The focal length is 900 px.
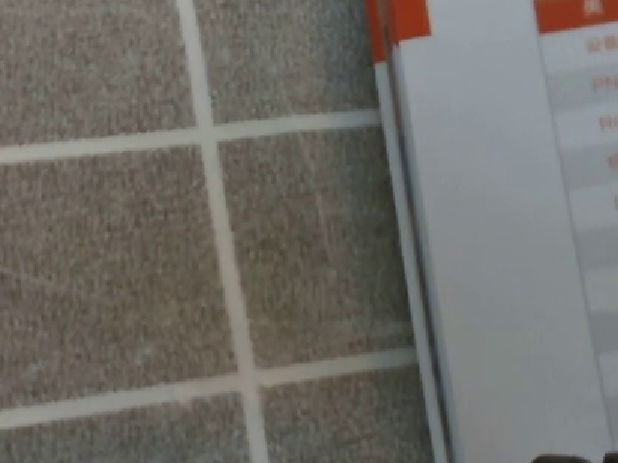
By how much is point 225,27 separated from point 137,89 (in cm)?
2.0

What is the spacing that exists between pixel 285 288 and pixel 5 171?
5.1cm

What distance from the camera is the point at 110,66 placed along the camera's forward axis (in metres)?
0.160

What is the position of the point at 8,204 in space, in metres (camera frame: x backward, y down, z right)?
(-0.149, -0.005, -0.050)

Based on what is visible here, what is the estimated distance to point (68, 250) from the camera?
0.149 metres

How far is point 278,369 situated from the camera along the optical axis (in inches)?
5.96

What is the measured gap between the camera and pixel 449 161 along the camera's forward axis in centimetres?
16.0

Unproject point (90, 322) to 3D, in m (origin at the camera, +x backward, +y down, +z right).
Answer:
(-0.147, 0.015, -0.036)

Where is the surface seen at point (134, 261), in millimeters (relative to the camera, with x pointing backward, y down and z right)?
(-151, 5, -29)

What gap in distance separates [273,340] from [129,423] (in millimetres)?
28

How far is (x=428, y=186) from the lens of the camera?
0.159m

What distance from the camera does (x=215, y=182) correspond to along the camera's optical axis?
15.8 cm

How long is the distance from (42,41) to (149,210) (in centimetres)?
3.5

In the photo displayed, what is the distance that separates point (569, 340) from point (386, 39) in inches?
2.43

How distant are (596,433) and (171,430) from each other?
68 mm

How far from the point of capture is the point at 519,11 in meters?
0.165

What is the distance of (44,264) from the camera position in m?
0.148

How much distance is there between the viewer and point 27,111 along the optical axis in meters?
0.154
